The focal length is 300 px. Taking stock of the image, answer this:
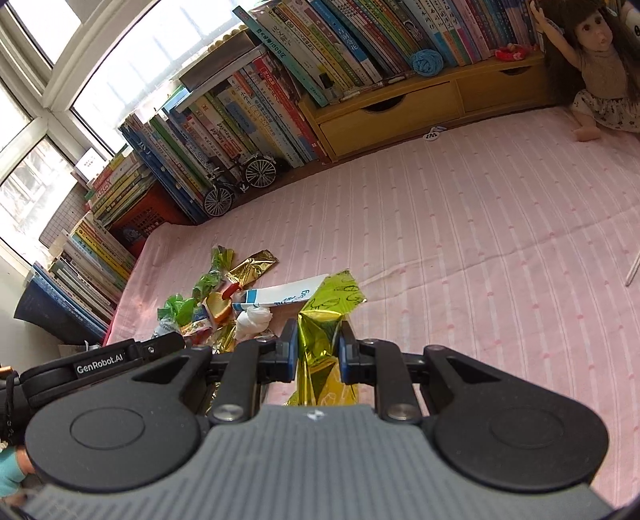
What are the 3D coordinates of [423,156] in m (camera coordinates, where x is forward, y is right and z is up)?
(0.418, 0.161, 0.153)

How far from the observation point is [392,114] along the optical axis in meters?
0.443

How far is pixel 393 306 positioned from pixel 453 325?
0.067 m

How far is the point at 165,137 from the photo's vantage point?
0.520 metres

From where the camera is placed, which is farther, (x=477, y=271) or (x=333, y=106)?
(x=333, y=106)

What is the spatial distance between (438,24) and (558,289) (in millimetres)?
400

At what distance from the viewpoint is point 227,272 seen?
0.475 meters

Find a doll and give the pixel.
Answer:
(600, 67)

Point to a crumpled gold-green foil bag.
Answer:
[328,315]

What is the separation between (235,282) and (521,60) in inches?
22.34

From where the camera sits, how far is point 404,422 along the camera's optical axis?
54 millimetres

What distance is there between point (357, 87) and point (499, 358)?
463 mm

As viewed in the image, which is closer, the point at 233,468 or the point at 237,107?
the point at 233,468

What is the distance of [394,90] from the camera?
1.353ft

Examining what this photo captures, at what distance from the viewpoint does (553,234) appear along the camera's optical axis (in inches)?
9.67

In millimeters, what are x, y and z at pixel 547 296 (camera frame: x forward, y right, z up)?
(219, 217, -38)

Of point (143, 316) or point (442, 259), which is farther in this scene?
point (143, 316)

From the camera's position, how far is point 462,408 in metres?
0.054

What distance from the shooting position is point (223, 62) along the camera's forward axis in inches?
16.99
